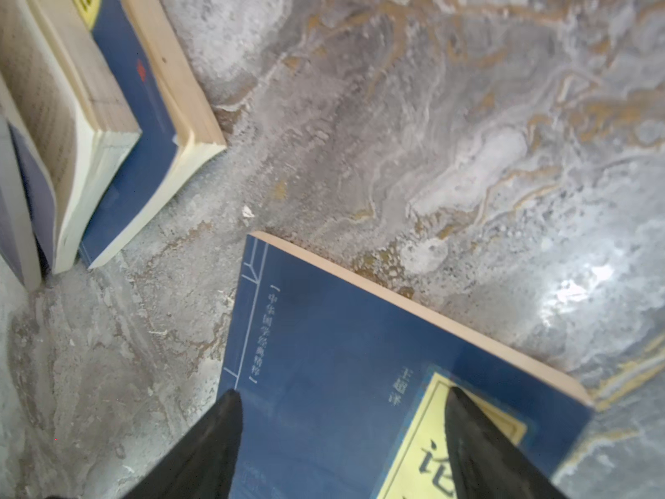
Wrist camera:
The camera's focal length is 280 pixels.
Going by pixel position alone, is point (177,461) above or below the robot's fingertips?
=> below
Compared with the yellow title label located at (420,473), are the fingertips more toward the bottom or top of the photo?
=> top
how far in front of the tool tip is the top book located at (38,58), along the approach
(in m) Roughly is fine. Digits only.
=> 0.09
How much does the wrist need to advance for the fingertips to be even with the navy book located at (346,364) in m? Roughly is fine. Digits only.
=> 0.02
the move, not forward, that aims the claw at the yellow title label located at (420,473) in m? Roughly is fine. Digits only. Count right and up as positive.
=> [0.03, -0.04]
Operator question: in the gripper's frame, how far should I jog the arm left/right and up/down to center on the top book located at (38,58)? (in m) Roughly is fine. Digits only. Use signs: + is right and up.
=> [-0.14, 0.10]
